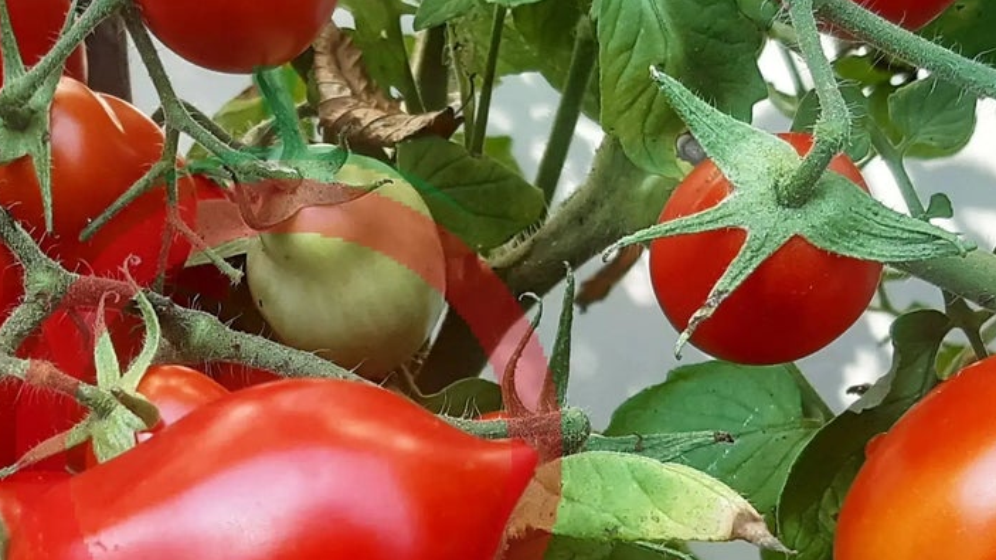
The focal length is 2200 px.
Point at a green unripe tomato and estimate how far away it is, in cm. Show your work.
Position in the image: (352, 274)
Endpoints: (319, 353), (395, 172)
Apparent size = sqrt((395 - 319)**2 + (353 - 172)**2) = 196 px
Actual size ~ 3.8 cm
Distance from the camera = focal length * actual size / apparent size = 2200 * 3.8 / 196 = 42.7 cm
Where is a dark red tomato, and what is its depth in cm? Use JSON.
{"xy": [261, 557], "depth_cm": 31.4}
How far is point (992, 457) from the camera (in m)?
0.387
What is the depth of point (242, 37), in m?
0.415
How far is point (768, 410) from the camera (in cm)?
48.7
